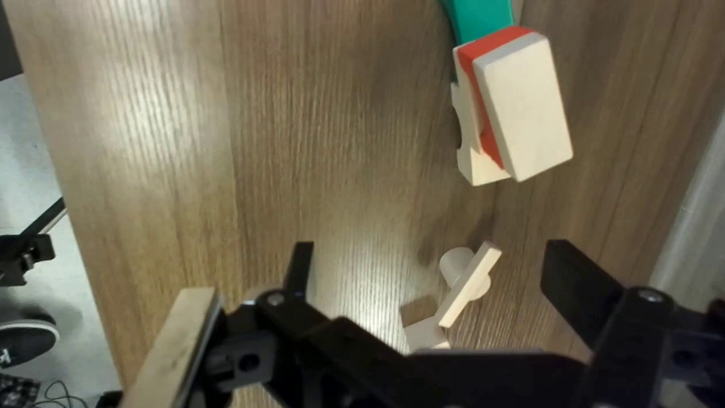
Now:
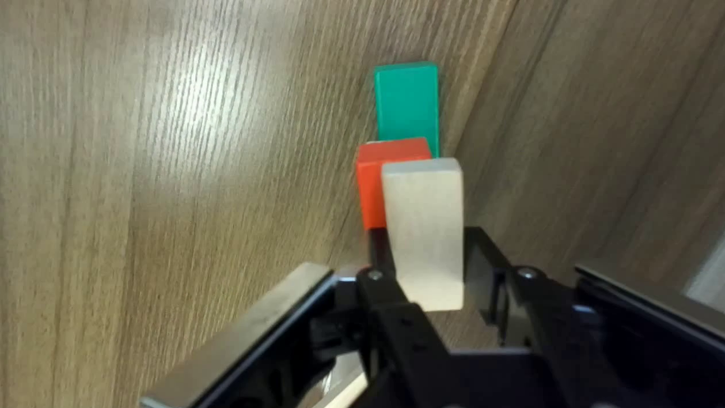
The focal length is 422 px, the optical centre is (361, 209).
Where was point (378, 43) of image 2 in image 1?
out of view
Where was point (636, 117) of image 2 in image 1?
out of view
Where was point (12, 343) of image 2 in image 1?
[152, 341]
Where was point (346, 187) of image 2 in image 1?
[426, 102]
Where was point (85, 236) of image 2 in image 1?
[198, 221]
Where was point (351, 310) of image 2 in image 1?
on the gripper
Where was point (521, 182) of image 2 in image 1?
[578, 51]
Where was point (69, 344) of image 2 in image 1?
hidden
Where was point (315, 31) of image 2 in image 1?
out of view
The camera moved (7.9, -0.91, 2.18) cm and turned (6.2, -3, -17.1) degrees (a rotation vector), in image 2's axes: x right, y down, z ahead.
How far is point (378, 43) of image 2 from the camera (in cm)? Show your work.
In image 1: out of view, so can't triangulate
Depth ~ 22.1 cm
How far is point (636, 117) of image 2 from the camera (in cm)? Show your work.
In image 1: out of view, so can't triangulate
Depth ~ 23.3 cm
